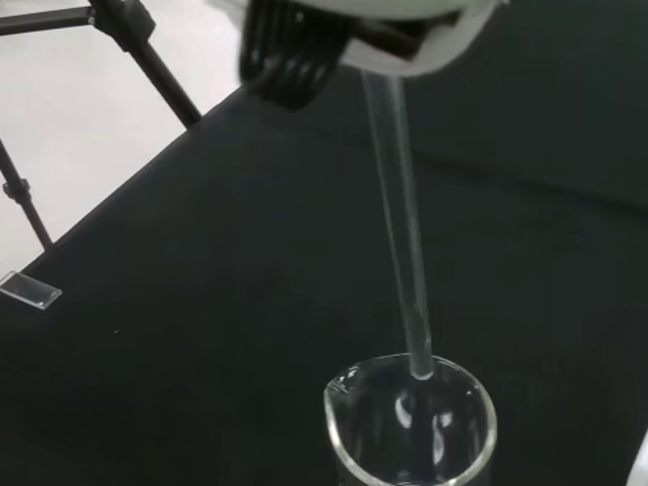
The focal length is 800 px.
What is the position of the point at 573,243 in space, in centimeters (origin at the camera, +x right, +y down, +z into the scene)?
(16.7, 0.0, 53.6)

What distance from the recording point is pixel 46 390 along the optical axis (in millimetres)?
482

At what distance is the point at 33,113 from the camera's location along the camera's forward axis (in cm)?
215.2

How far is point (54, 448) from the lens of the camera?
45.0 cm

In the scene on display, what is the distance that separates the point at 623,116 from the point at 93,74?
74.83 inches

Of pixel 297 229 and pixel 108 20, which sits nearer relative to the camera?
pixel 297 229

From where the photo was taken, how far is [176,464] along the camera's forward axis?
0.435m

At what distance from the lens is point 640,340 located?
0.471 metres

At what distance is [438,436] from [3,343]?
0.980 ft

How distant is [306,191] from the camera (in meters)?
0.606

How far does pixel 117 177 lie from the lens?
190.2 cm

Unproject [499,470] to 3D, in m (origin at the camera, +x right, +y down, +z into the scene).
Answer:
(0.090, 0.118, 0.415)

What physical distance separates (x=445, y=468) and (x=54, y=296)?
302mm

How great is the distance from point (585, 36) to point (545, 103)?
0.405 feet

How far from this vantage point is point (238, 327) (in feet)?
1.662

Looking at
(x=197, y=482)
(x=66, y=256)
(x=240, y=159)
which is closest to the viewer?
(x=197, y=482)

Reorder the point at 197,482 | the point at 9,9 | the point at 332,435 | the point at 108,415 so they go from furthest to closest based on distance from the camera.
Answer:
1. the point at 9,9
2. the point at 108,415
3. the point at 197,482
4. the point at 332,435

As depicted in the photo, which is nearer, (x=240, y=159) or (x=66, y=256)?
(x=66, y=256)

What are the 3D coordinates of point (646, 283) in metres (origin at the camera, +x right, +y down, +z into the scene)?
(0.202, 0.025, 0.505)

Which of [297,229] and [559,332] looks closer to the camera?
[559,332]

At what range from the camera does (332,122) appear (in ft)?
2.203

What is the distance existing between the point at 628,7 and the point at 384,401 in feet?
1.911

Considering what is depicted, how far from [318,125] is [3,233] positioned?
1.337 meters
